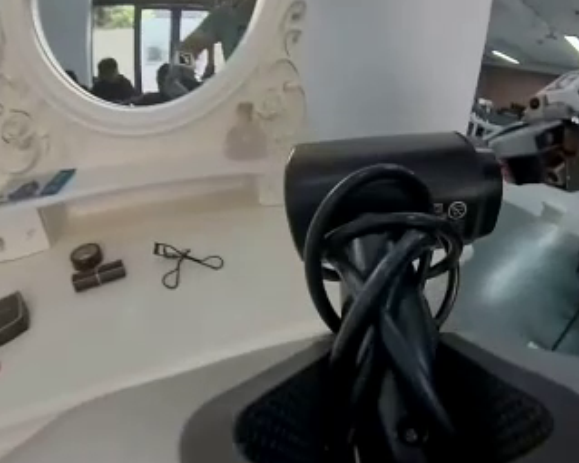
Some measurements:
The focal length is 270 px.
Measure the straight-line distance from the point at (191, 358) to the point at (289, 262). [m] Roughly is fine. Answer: 0.19 meters
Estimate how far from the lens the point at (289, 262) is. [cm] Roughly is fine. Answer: 43 centimeters
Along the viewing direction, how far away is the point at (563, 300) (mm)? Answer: 1201 millimeters
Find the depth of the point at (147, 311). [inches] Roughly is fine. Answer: 14 inches
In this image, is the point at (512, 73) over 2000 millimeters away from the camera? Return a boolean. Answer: true
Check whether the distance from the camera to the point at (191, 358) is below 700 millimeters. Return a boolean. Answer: true
